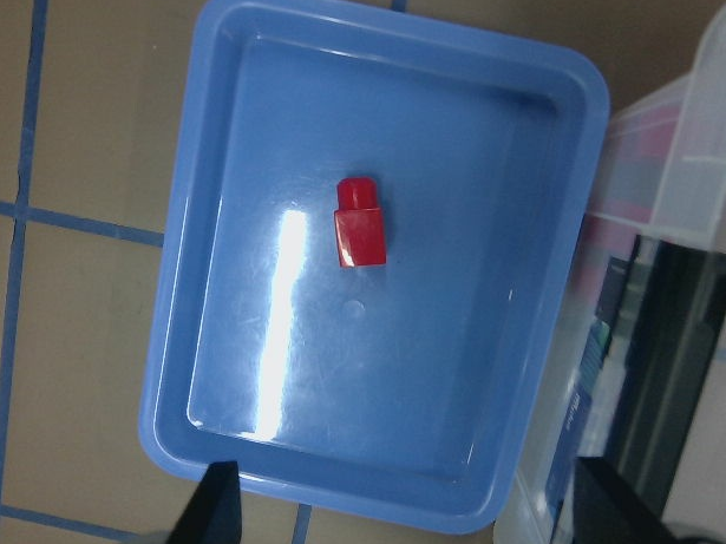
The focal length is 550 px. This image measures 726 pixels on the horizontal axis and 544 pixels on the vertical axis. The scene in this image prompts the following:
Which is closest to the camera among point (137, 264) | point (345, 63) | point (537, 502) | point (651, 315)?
point (651, 315)

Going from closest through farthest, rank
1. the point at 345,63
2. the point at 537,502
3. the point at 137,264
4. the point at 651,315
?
the point at 651,315, the point at 537,502, the point at 345,63, the point at 137,264

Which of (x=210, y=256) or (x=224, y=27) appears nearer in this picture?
(x=224, y=27)

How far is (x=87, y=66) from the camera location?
1.218 feet

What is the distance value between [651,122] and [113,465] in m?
0.431

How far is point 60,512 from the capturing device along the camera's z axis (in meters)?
0.427

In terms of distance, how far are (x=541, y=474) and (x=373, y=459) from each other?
0.412 feet

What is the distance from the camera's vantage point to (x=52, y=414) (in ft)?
1.356

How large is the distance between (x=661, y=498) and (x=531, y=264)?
182 mm

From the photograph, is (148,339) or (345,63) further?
(148,339)

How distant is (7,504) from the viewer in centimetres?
42.7

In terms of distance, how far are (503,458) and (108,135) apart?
1.157 feet

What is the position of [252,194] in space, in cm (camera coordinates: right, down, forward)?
(-7.7, -5.4, 38.2)

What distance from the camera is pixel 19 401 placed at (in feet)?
1.353

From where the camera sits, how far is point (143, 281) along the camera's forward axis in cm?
39.4

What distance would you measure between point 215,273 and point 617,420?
0.274 metres

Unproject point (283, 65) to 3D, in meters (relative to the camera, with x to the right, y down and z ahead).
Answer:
(-0.053, -0.138, 0.367)

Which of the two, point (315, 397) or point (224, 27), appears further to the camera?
point (315, 397)

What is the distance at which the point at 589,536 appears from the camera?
0.135m

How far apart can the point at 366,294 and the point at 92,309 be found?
0.200 meters

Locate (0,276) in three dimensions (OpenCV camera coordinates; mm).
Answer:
(-265, 3, 398)

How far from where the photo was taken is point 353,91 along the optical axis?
1.213ft

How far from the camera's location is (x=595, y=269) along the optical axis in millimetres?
333
